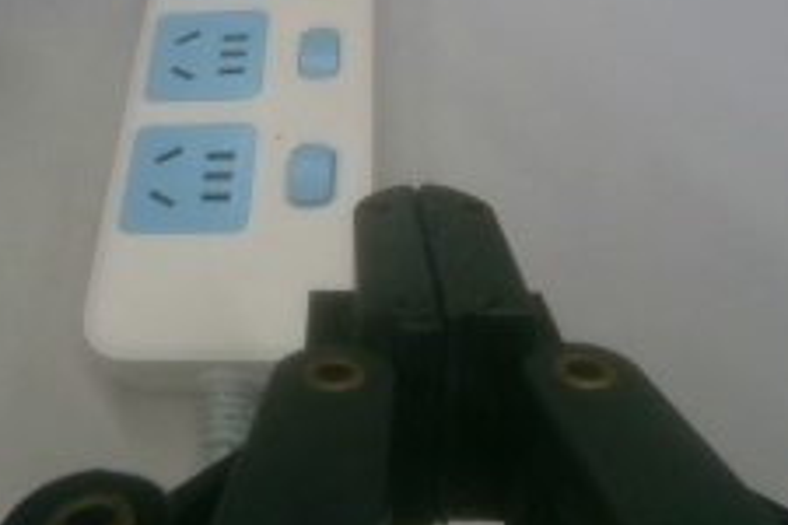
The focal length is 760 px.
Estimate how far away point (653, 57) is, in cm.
24.9
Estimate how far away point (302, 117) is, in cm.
21.0
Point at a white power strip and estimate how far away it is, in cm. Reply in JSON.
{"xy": [239, 187], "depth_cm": 20.1}
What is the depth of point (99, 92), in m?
0.256
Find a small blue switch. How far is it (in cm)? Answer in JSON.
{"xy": [309, 159], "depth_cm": 20.2}
